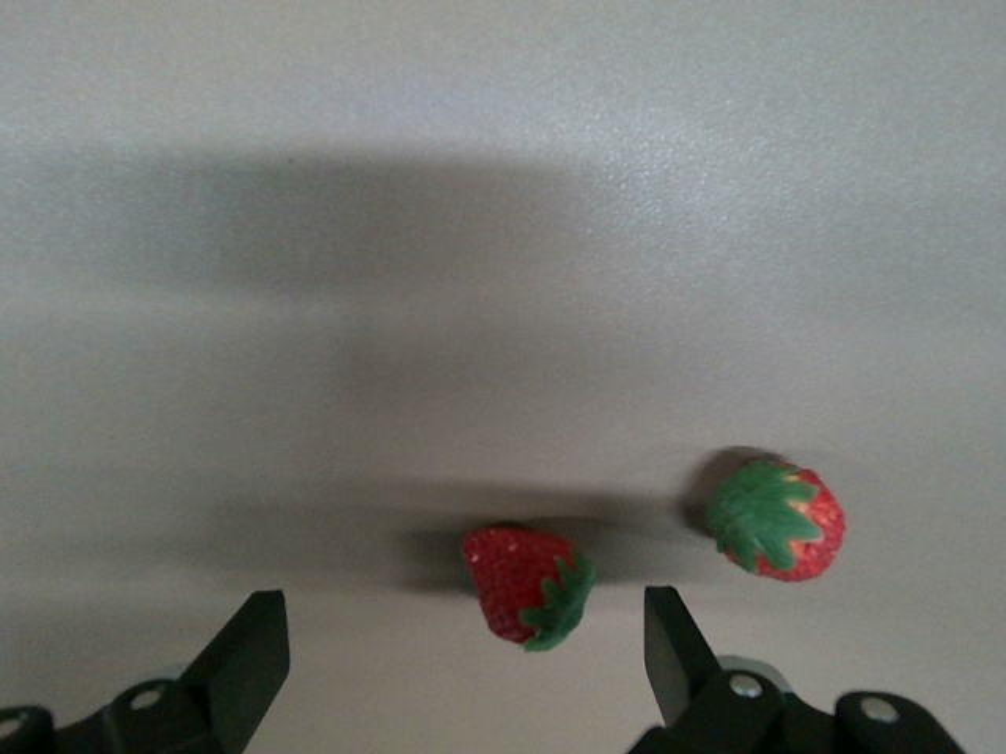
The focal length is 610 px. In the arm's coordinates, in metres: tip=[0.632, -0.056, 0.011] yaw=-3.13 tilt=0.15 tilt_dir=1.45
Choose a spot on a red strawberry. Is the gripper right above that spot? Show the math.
Red strawberry: at (532, 580)
Spot straight below the gripper: (467, 593)
Gap right in the image ≈ 0.018 m
Gap up in the image ≈ 0.010 m
Image right, in the arm's axes = (cos(yaw), sin(yaw)) = (cos(-3.13), sin(-3.13)) = (-1.000, -0.012)
Image up, in the arm's axes = (-sin(yaw), cos(yaw)) = (0.012, -1.000)
Move = gap right × image right + gap up × image up = 0.018 × (-1.000, -0.012) + 0.010 × (0.012, -1.000) = (-0.018, -0.010) m
New position = tip + move = (0.632, -0.056) + (-0.018, -0.010) = (0.614, -0.066) m
Distance to move = √((-0.018)² + (-0.010)²) = 0.021 m
Lined up (within 0.02 m)? 0.021 ≥ 0.02, so no
